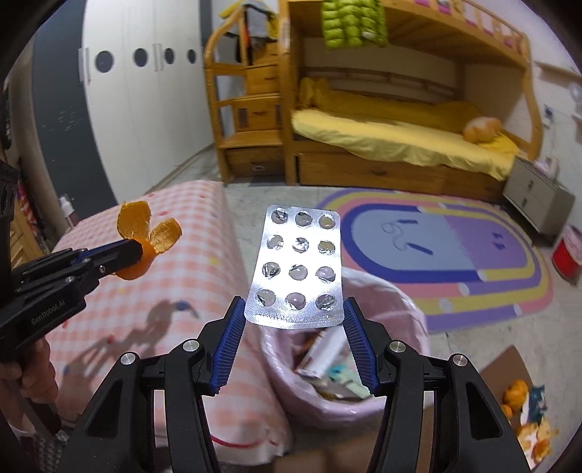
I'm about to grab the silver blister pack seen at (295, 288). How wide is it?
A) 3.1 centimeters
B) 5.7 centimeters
B
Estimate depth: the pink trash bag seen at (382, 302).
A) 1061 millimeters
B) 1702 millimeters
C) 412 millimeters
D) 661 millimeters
C
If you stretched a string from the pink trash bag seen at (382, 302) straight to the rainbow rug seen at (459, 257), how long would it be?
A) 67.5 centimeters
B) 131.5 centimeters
A
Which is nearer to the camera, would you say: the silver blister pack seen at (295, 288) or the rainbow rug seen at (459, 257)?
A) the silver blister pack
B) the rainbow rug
A
